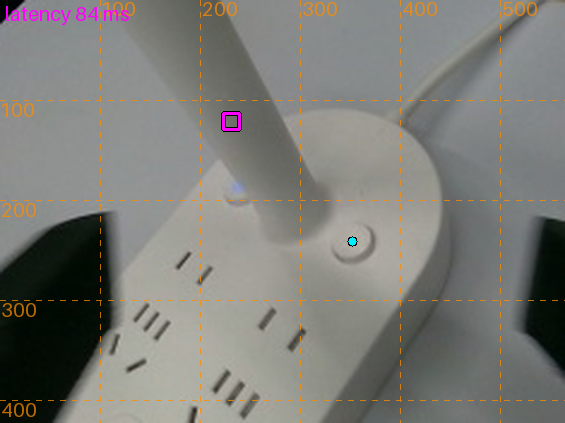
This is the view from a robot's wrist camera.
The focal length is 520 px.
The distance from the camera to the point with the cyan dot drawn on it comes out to 0.173 metres.
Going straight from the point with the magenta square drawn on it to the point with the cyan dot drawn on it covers 0.061 metres.
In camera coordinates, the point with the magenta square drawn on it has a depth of 0.137 metres.
